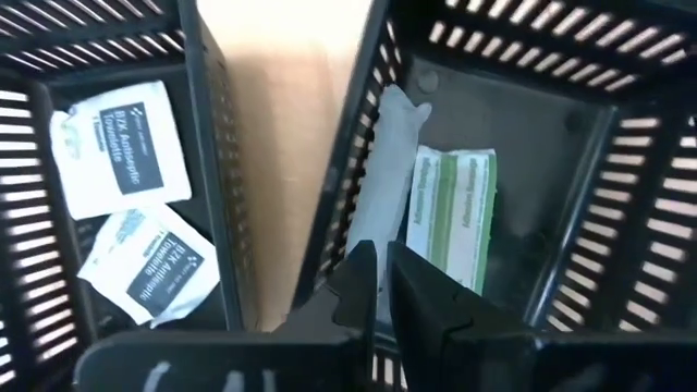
Q: Need to know the nearer one: the spot at pixel column 186, row 303 or the spot at pixel column 162, row 19. Answer in a sentence.
A: That's the spot at pixel column 162, row 19.
Q: Depth of the spot at pixel column 136, row 167 from the viewer? Answer in a sentence.
A: It's roughly 0.158 m from the lens.
Q: Is the spot at pixel column 45, row 288 more than 0.06 m from where the picture was taken?
A: yes
Q: What's the camera depth reading for the spot at pixel column 491, row 106? Answer in a sentence.
A: The depth is 0.149 m.
Q: What distance separates the spot at pixel column 378, row 150 from the camera? Answer in a sentence.
A: I'd say 0.145 m.
